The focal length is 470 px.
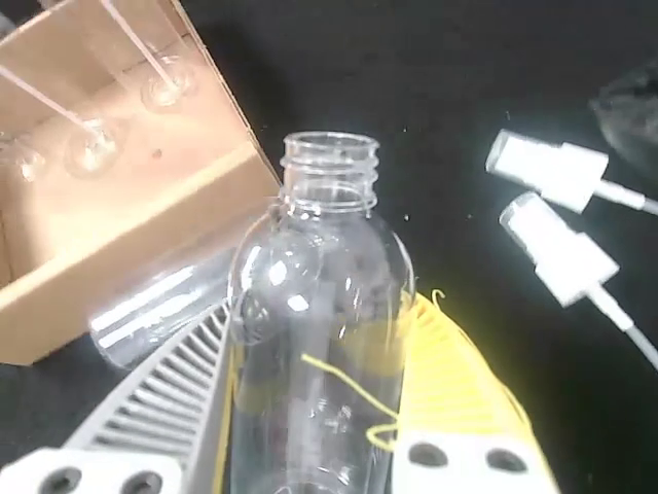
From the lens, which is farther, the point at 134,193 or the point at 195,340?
the point at 134,193

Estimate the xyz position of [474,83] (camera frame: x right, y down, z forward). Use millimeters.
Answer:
(78, -77, 232)

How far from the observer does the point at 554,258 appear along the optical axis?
0.618 ft

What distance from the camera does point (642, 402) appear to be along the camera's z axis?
0.537 ft

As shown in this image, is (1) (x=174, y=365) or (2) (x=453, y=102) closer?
(1) (x=174, y=365)

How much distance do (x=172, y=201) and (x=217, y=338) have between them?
8.5cm

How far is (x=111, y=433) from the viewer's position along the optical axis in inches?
3.17

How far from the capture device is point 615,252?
7.24 inches

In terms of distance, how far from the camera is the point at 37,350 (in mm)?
227

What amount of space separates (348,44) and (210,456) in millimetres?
236

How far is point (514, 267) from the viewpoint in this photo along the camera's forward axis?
0.633 feet

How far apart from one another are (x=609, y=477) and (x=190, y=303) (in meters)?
0.163

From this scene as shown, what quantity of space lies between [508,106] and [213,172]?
5.60 inches

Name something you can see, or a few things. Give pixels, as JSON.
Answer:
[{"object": "uncapped bottle", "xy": [324, 247]}]

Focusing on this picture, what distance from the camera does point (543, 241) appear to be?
7.57 inches

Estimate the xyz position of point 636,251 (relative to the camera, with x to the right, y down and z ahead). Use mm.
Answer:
(125, 5, 182)

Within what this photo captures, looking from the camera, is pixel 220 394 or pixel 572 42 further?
pixel 572 42

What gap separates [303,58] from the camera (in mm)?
270
